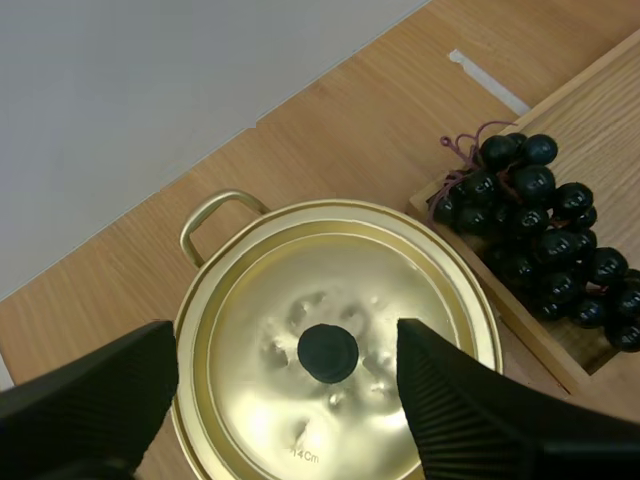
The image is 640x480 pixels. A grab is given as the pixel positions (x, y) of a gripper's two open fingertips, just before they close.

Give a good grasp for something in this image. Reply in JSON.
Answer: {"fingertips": [[288, 308], [363, 417]]}

